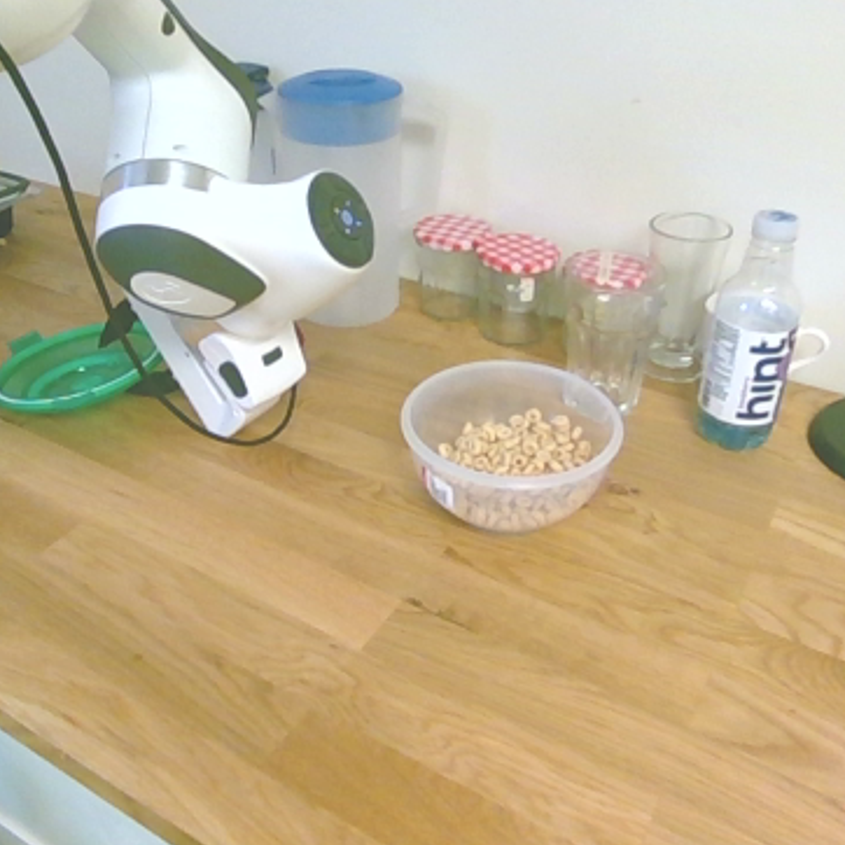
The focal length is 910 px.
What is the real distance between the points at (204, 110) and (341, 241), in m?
0.124
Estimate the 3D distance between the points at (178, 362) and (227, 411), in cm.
6.1
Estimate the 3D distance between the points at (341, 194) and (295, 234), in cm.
4.9
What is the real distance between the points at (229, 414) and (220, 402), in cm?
1.5
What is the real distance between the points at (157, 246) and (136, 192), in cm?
3.7
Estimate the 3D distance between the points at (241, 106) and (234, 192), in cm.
8.2
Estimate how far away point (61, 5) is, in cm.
40.1
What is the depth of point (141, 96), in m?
0.593
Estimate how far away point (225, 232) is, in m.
0.573
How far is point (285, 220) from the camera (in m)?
0.582
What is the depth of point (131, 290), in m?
0.590
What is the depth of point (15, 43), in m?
0.394
